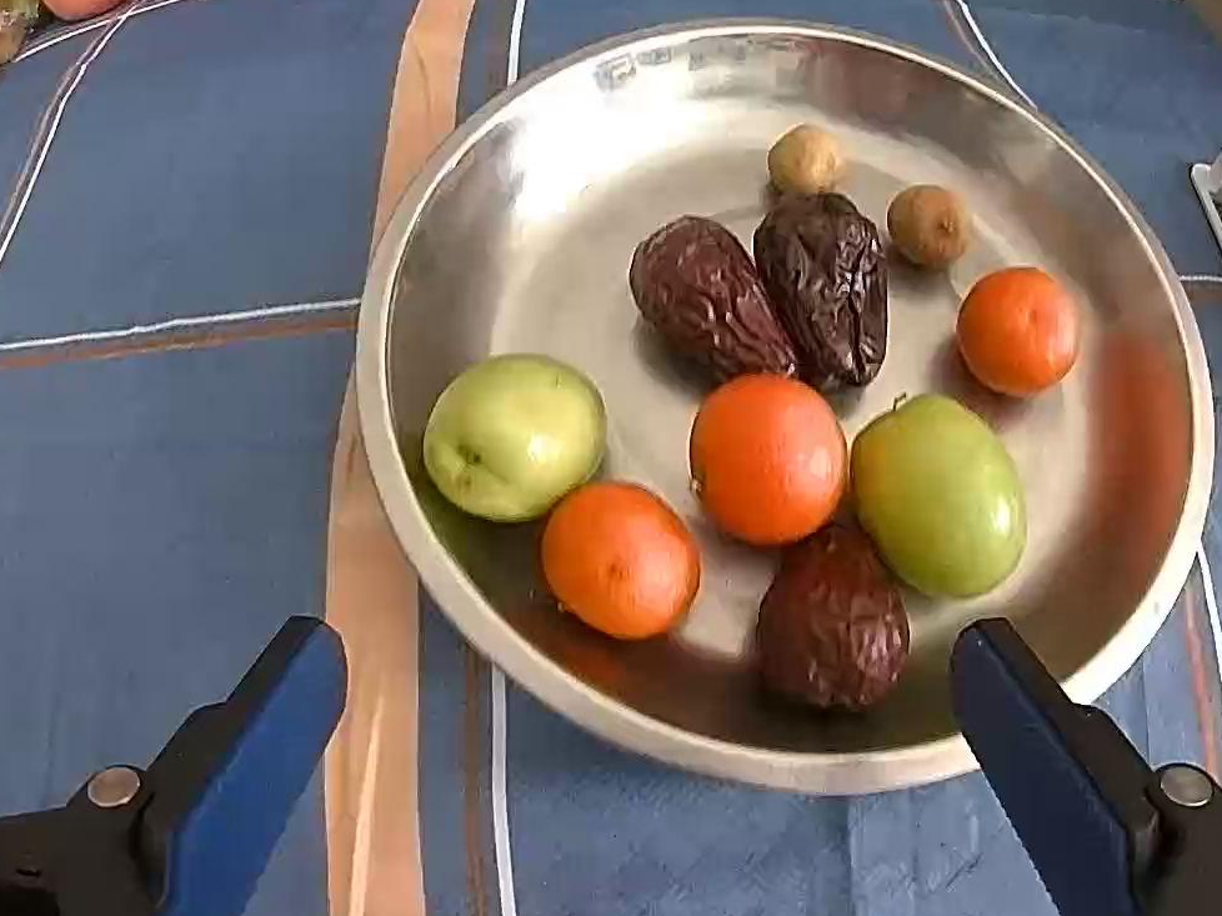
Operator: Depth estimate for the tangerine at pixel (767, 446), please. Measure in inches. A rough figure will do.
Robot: The camera is 6 in from the tangerine at pixel (767, 446).
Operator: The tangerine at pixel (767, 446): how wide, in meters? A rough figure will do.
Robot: My estimate is 0.03 m.
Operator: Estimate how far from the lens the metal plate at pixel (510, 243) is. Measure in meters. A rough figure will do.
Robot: Depth: 0.22 m.
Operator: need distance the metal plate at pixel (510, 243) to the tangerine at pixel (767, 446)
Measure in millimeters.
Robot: It comes to 105 mm.
